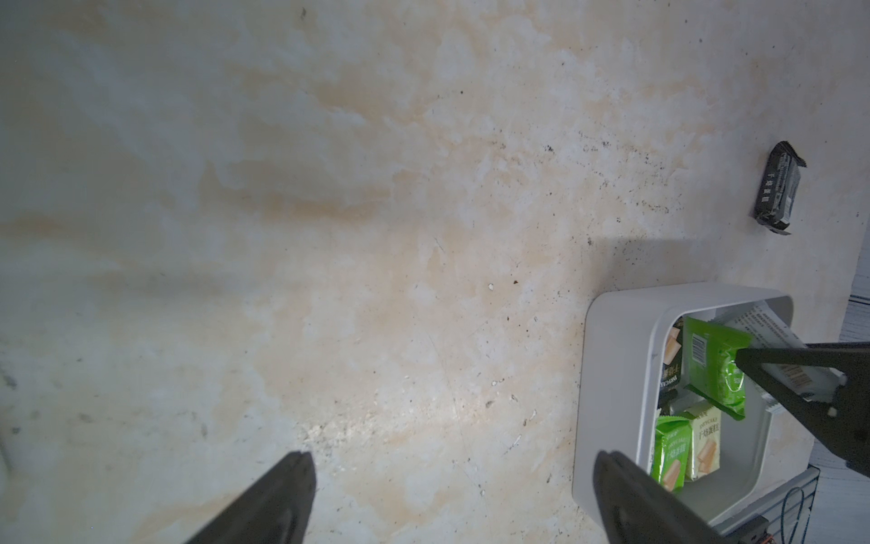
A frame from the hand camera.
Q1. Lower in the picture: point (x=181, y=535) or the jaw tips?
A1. Point (x=181, y=535) is lower in the picture.

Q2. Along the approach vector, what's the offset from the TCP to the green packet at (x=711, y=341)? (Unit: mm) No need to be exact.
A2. 139 mm along the approach axis.

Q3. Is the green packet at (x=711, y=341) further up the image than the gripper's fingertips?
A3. Yes.

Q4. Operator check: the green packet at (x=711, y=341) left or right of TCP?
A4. The green packet at (x=711, y=341)? right.

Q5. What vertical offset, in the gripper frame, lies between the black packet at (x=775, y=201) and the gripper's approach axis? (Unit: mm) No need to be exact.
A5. Looks like 16 mm up.

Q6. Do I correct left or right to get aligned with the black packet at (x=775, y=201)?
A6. Pretty sure it's right.

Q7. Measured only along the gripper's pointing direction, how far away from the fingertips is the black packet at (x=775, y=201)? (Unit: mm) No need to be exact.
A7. 242 mm in the pointing direction.

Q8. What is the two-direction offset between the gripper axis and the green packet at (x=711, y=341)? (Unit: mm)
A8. It's 223 mm right and 67 mm down in the gripper's frame.

